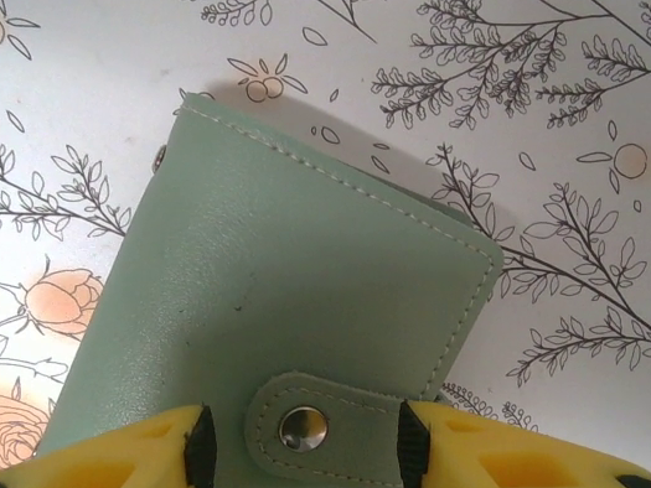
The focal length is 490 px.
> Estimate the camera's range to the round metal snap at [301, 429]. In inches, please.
Relative to the camera, the round metal snap at [301, 429] sits at a depth of 3.9 in.
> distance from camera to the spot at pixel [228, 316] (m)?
Measured from the camera, the spot at pixel [228, 316] is 0.096 m away.
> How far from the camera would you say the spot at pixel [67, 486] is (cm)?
From the lens, the spot at pixel [67, 486] is about 6.5 cm away.
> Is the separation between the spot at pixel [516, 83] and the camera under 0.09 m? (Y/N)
N
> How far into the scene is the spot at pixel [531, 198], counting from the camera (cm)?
The camera sees the spot at pixel [531, 198] at a depth of 12.5 cm.
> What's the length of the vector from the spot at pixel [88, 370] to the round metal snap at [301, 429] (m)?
Between the spot at pixel [88, 370] and the round metal snap at [301, 429], the distance is 0.046 m.
